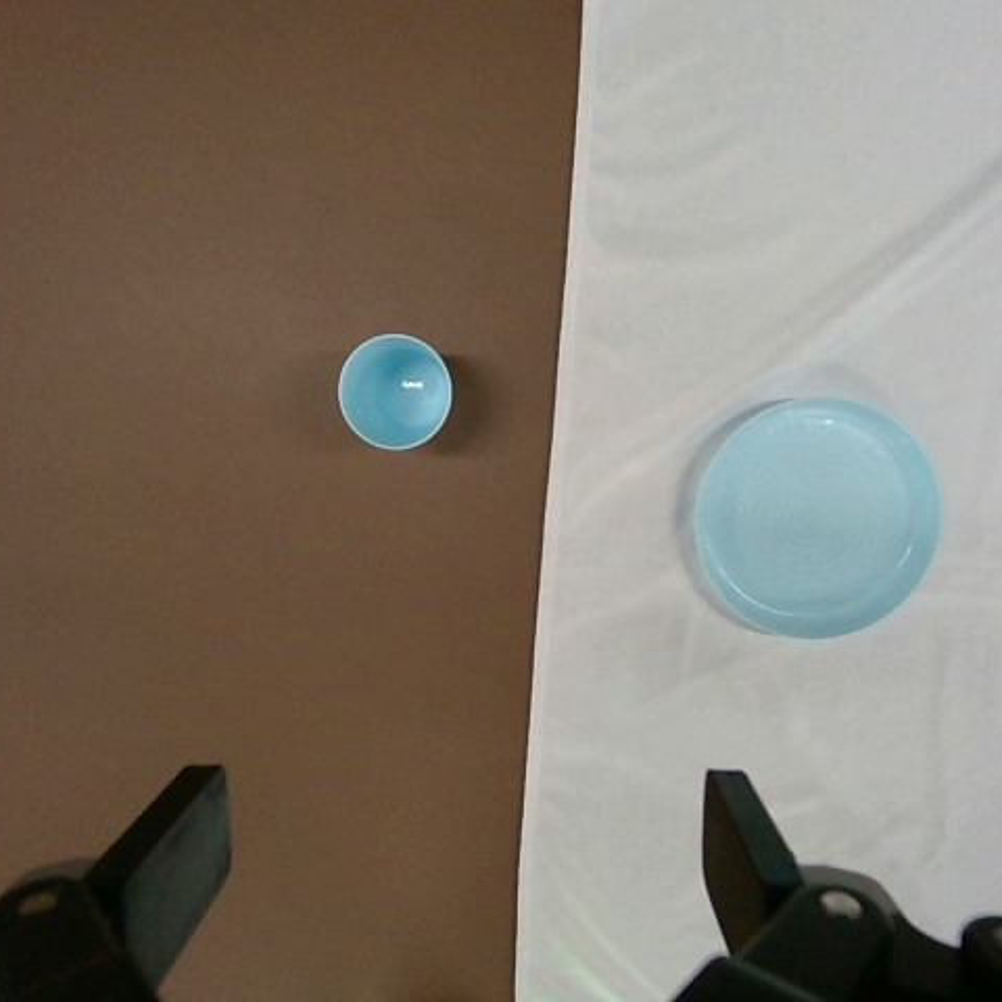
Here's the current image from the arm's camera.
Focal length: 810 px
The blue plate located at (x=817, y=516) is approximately 0.188 m in width.
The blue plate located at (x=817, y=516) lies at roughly 0.616 m from the camera.
